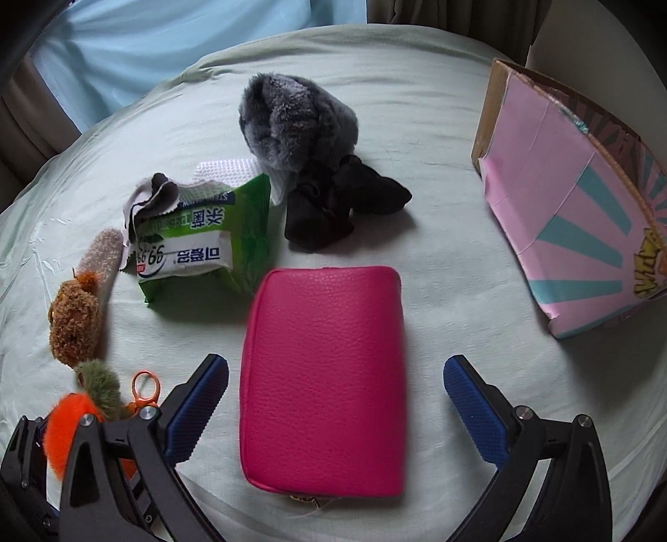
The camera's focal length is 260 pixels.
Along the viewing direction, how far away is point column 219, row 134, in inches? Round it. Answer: 9 in.
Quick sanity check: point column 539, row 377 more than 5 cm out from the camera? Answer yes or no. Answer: Yes.
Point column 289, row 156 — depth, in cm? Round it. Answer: 15 cm.
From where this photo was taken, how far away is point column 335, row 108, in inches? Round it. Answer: 6 in.
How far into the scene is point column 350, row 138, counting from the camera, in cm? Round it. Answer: 17 cm.
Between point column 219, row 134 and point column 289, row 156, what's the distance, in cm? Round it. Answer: 15 cm.
